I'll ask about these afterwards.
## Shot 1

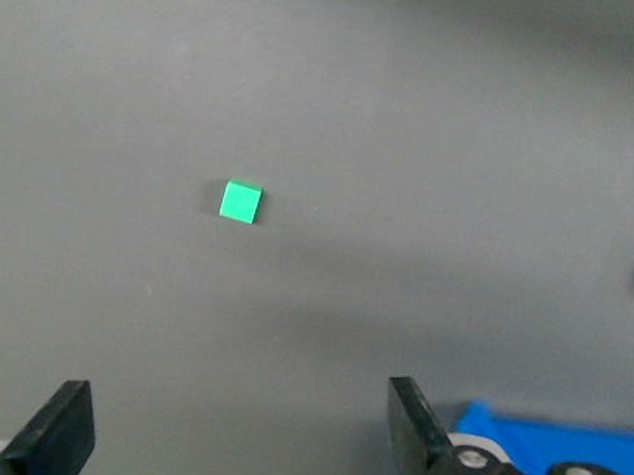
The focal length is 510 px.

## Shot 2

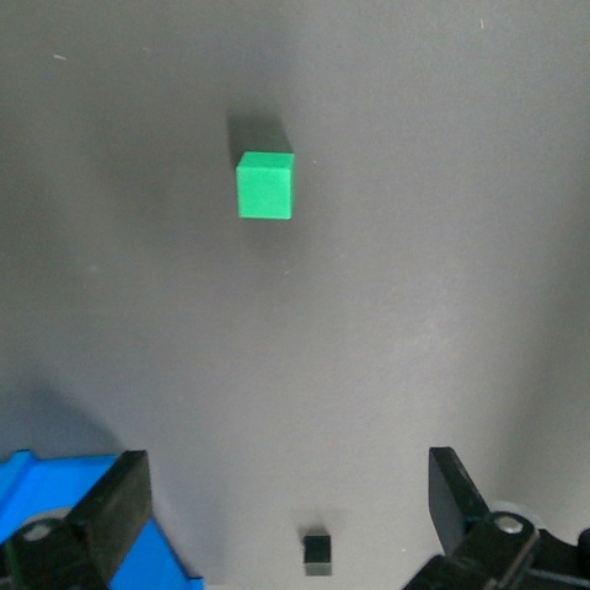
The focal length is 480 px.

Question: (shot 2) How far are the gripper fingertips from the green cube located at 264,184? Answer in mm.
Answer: From the end effector fingertips to the green cube located at 264,184 it is 207 mm.

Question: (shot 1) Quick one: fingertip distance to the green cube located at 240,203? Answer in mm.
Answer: From the end effector fingertips to the green cube located at 240,203 it is 389 mm.

